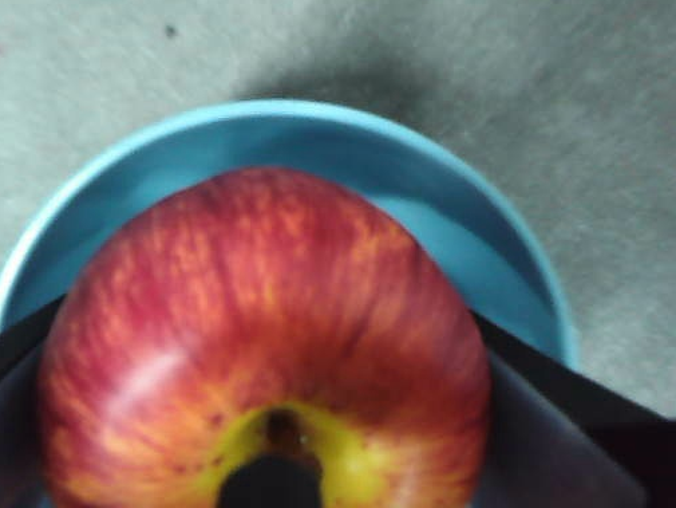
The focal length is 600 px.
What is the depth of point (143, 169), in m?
0.125
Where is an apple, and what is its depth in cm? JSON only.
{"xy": [264, 316], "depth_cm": 7.5}
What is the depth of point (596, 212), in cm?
17.1
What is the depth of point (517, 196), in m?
0.171
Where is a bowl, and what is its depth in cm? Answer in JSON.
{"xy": [474, 233], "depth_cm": 12.7}
